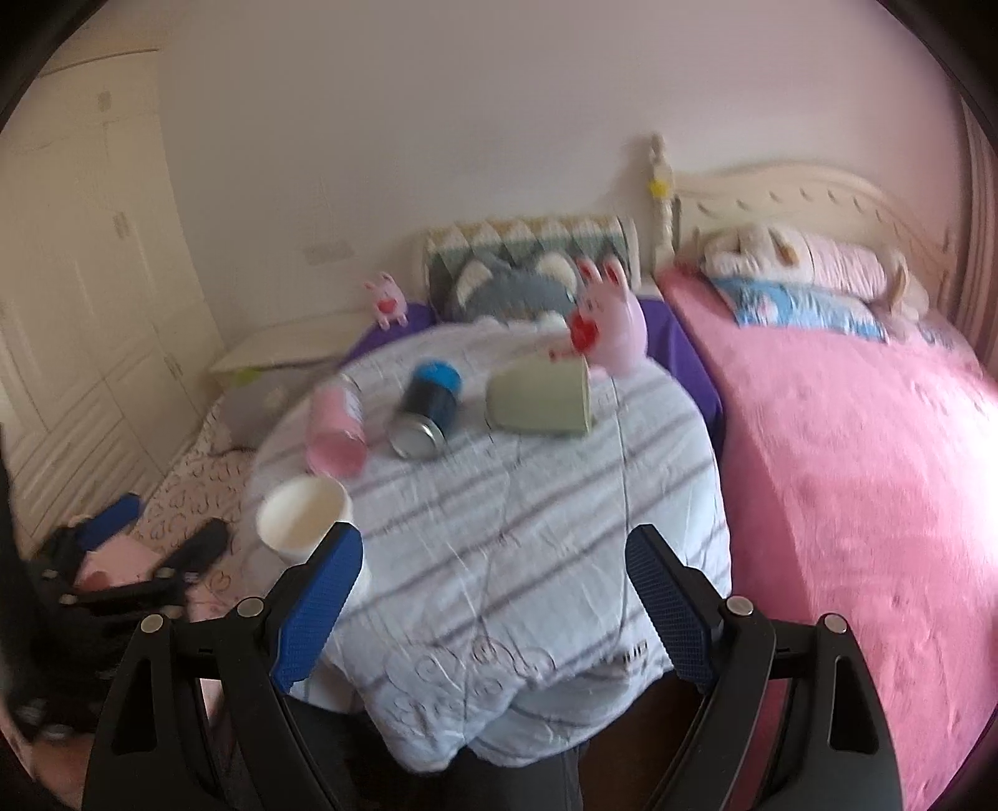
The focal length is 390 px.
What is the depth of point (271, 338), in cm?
154.4
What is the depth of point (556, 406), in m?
0.366
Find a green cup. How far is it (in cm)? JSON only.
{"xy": [540, 400], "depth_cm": 37.0}
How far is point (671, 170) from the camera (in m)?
0.921
